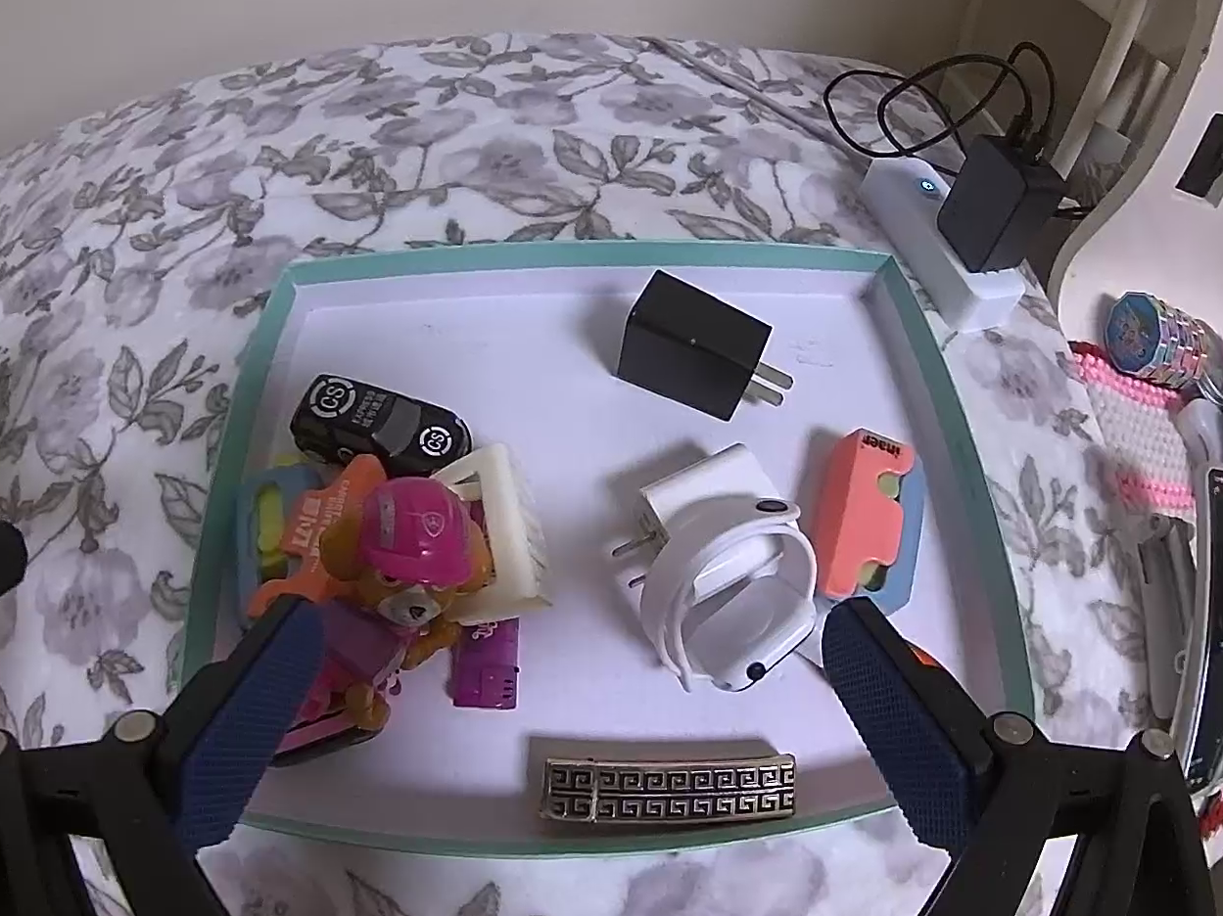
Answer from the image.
> What's smaller in real life, the black charger at (690, 348) or the pink helmet at (412, 521)?
The pink helmet.
> If the robot picked up the pink helmet at (412, 521), would it need to carry it left or right to reach the black charger at (690, 348)?
Right.
> To reach the pink helmet at (412, 521) in this image, which way should the white power strip at (902, 190) go vertically?
Down.
> right or left: where does the white power strip at (902, 190) have to go to get to the pink helmet at (412, 521)?
Left.
> To end up at the black charger at (690, 348), should the black toy car at (342, 419) be nudged left or right?
Right.
> Does the black charger at (690, 348) need to move down or up in the image so that it reaches the white power strip at (902, 190)?
Up.
> Relative to the pink helmet at (412, 521), is the white power strip at (902, 190) closer to or farther from the camera?
Farther.
> The white power strip at (902, 190) won't move. To reach it, does the black toy car at (342, 419) go up or down in the image?
Up.
